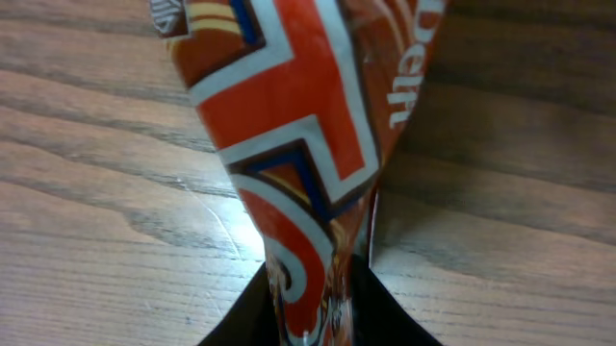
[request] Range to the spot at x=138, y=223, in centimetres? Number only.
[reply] 10.0
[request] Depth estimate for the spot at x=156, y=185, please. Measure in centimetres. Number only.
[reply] 9.3
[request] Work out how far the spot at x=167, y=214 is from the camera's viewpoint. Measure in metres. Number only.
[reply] 0.097
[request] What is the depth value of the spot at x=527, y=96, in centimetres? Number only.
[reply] 7.1
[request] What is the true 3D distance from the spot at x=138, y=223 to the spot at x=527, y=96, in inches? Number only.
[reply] 4.5
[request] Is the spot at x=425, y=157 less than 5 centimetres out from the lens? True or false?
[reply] False.
